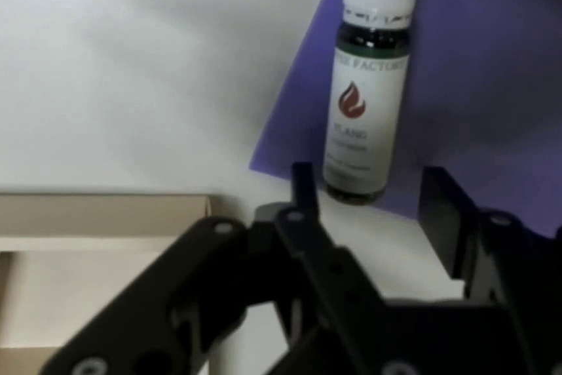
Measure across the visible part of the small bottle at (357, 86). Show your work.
Real size ≈ 2.4 cm
Edge pixels: (332, 83), (402, 92)
Apparent size = sqrt((402 - 332)^2 + (92 - 83)^2) = 71 px
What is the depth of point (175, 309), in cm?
9.1
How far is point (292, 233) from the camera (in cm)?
11.7
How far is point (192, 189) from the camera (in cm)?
19.1
